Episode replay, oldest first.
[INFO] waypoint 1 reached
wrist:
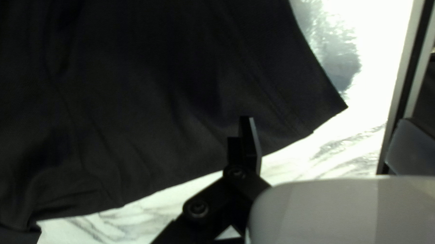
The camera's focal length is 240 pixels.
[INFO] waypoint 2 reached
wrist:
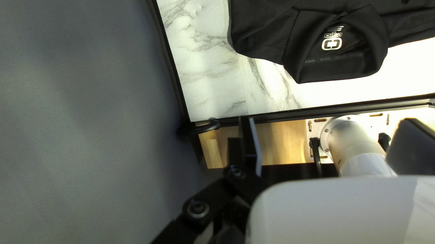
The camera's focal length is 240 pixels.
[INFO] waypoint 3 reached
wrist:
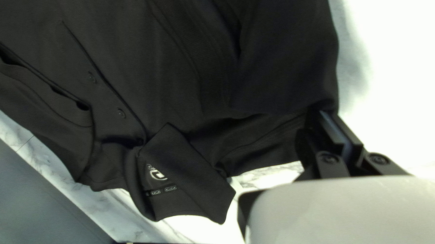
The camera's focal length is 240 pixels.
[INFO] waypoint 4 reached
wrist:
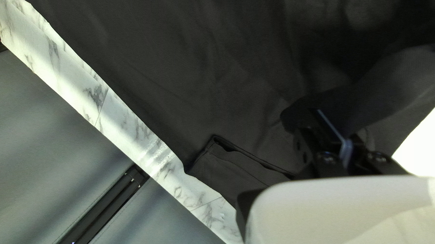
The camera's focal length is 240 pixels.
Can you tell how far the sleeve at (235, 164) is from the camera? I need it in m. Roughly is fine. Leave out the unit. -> 0.41
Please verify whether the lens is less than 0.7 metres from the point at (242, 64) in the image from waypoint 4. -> Yes.
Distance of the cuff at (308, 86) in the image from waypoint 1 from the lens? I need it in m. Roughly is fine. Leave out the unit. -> 0.17
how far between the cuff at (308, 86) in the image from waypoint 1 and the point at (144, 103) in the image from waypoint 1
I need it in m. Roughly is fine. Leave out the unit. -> 0.12
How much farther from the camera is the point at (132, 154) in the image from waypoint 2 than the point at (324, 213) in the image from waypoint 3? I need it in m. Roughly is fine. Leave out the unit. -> 0.40
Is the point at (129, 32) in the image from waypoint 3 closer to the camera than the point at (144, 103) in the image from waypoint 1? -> No.
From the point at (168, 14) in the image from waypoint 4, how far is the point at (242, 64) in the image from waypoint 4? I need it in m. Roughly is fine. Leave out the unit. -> 0.11
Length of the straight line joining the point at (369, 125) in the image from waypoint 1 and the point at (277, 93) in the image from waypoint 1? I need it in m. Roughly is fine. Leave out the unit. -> 0.08
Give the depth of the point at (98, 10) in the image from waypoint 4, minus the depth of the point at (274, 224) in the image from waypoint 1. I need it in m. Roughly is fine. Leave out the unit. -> 0.29
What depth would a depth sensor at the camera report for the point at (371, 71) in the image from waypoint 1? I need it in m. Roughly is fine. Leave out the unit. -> 0.16
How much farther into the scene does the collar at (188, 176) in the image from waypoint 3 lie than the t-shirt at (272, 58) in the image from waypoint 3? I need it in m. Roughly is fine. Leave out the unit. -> 0.09
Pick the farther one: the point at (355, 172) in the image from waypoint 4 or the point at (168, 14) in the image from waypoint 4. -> point at (168, 14) in the image from waypoint 4
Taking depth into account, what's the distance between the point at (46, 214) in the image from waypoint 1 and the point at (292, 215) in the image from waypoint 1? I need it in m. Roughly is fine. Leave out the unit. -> 0.28
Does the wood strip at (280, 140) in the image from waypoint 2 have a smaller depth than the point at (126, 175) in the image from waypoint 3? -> No.
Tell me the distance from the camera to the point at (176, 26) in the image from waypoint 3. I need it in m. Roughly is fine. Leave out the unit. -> 0.19
